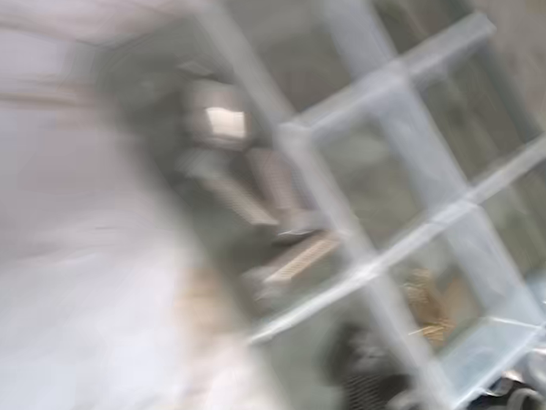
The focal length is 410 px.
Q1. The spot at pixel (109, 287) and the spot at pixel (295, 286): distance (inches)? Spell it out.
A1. Four inches.

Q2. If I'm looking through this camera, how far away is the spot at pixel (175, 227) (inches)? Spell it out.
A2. Ten inches.

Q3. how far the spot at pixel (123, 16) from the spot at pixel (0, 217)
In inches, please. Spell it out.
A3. Five inches.

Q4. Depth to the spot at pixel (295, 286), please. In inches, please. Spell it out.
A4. Ten inches.

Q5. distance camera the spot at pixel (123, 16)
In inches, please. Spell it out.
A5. Ten inches.

